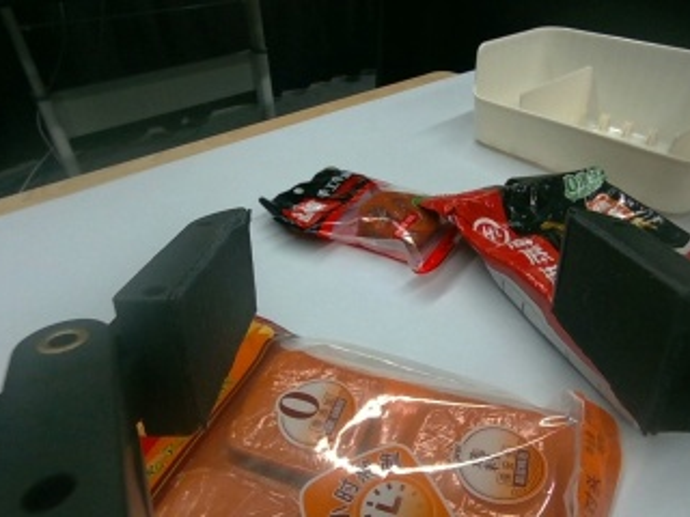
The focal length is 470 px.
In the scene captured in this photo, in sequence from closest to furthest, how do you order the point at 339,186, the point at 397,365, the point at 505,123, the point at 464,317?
the point at 397,365
the point at 464,317
the point at 339,186
the point at 505,123

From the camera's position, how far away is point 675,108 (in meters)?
0.418

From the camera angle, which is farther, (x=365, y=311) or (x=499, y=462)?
(x=365, y=311)

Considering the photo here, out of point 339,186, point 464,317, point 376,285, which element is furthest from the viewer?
point 339,186

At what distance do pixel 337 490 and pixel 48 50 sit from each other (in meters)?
2.001

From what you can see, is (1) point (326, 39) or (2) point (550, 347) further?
(1) point (326, 39)

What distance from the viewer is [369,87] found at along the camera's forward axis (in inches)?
100.96

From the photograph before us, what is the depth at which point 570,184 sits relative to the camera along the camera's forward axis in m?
0.342

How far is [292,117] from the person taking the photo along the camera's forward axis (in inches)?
23.43

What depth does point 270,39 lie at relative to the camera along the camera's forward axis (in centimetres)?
225.9

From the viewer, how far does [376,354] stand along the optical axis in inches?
10.13

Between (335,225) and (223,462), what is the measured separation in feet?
0.603

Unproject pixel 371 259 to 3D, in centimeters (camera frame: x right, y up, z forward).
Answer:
(1.9, -0.1, 32.7)

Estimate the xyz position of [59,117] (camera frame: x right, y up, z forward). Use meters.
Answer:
(-0.898, 0.446, 1.523)

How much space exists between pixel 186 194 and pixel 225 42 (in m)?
1.922

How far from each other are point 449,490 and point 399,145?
1.205ft

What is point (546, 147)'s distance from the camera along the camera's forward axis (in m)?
0.403

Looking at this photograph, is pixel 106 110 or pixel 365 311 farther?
pixel 106 110

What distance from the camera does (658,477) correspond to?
0.196 meters

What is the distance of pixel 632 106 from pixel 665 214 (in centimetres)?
15.2

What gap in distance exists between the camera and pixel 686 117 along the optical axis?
1.359ft

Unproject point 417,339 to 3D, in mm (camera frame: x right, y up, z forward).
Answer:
(42, -46, 266)

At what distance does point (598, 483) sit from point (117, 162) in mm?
2075
